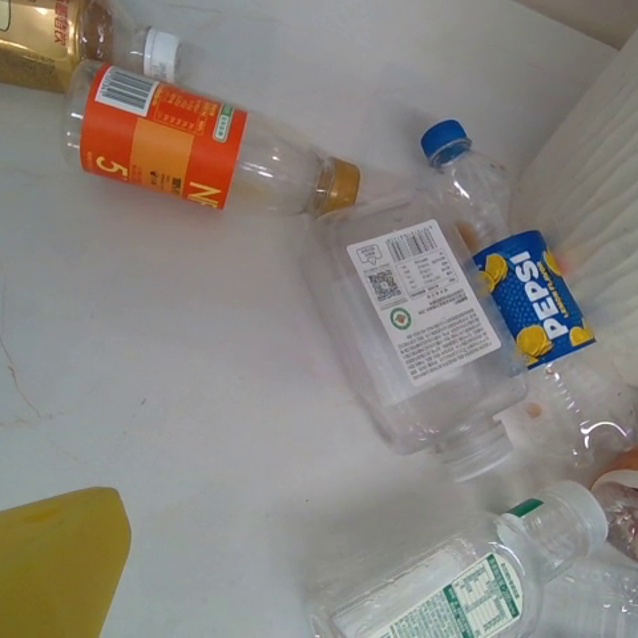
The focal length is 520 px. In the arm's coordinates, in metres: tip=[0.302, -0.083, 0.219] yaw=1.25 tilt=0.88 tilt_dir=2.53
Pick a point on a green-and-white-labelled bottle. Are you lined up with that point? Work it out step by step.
Green-and-white-labelled bottle: at (471, 585)
Going straight down, the gripper lands at: (262, 522)
Error right in the picture ≈ 0.089 m
Error up in the picture ≈ -0.027 m
Picture right, in the arm's axes = (cos(yaw), sin(yaw)) = (cos(1.25), sin(1.25)) = (0.315, 0.949)
Picture up, in the arm's axes = (-sin(yaw), cos(yaw)) = (-0.949, 0.315)
Move = error right * picture right + error up * picture up = 0.089 * (0.315, 0.949) + (-0.027) * (-0.949, 0.315) = (0.054, 0.076) m
Goal = tip + move = (0.302, -0.083) + (0.054, 0.076) = (0.356, -0.007) m
Length of the move = sqrt(0.054^2 + 0.076^2) = 0.093 m
Lined up (within 0.02 m)? 0.093 >= 0.02, so no
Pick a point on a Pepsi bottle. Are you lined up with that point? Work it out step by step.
Pepsi bottle: at (524, 293)
Going straight down, the gripper lands at: (262, 522)
Error right in the picture ≈ 0.134 m
Error up in the picture ≈ 0.123 m
Picture right, in the arm's axes = (cos(yaw), sin(yaw)) = (cos(1.25), sin(1.25)) = (0.315, 0.949)
Picture up, in the arm's axes = (-sin(yaw), cos(yaw)) = (-0.949, 0.315)
Move = error right * picture right + error up * picture up = 0.134 * (0.315, 0.949) + 0.123 * (-0.949, 0.315) = (-0.075, 0.166) m
Goal = tip + move = (0.302, -0.083) + (-0.075, 0.166) = (0.227, 0.083) m
Length of the move = sqrt((-0.075)^2 + 0.166^2) = 0.182 m
Lined up (within 0.02 m)? 0.182 >= 0.02, so no
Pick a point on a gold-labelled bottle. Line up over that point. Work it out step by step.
Gold-labelled bottle: at (19, 40)
Going straight down, the gripper lands at: (262, 522)
Error right in the picture ≈ -0.147 m
Error up in the picture ≈ 0.233 m
Picture right, in the arm's axes = (cos(yaw), sin(yaw)) = (cos(1.25), sin(1.25)) = (0.315, 0.949)
Picture up, in the arm's axes = (-sin(yaw), cos(yaw)) = (-0.949, 0.315)
Move = error right * picture right + error up * picture up = -0.147 * (0.315, 0.949) + 0.233 * (-0.949, 0.315) = (-0.267, -0.066) m
Goal = tip + move = (0.302, -0.083) + (-0.267, -0.066) = (0.035, -0.149) m
Length of the move = sqrt((-0.267)^2 + (-0.066)^2) = 0.275 m
Lined up already (within 0.02 m)? 0.275 >= 0.02, so no
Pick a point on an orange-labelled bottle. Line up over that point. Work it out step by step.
Orange-labelled bottle: at (158, 140)
Going straight down, the gripper lands at: (262, 522)
Error right in the picture ≈ -0.072 m
Error up in the picture ≈ 0.183 m
Picture right, in the arm's axes = (cos(yaw), sin(yaw)) = (cos(1.25), sin(1.25)) = (0.315, 0.949)
Picture up, in the arm's axes = (-sin(yaw), cos(yaw)) = (-0.949, 0.315)
Move = error right * picture right + error up * picture up = -0.072 * (0.315, 0.949) + 0.183 * (-0.949, 0.315) = (-0.196, -0.011) m
Goal = tip + move = (0.302, -0.083) + (-0.196, -0.011) = (0.106, -0.094) m
Length of the move = sqrt((-0.196)^2 + (-0.011)^2) = 0.196 m
Lined up already (within 0.02 m)? 0.196 >= 0.02, so no
